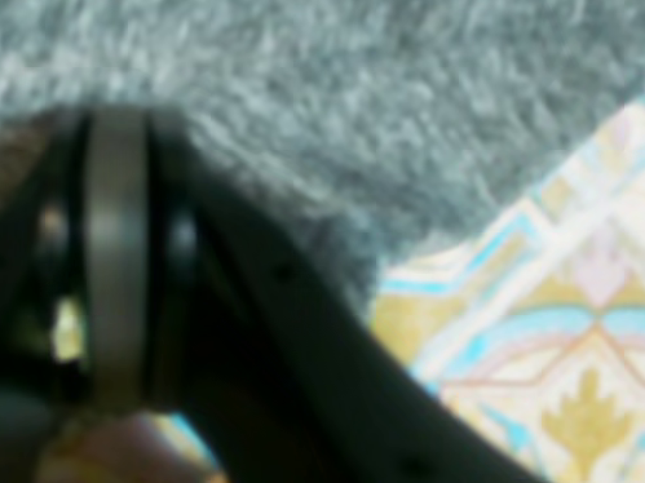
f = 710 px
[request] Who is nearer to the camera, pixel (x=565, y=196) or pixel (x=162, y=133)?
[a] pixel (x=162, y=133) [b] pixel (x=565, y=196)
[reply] [a] pixel (x=162, y=133)
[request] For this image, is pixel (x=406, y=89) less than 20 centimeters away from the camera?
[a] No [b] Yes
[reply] [b] Yes
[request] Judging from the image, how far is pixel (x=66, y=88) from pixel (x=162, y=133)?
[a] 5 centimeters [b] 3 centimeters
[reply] [b] 3 centimeters
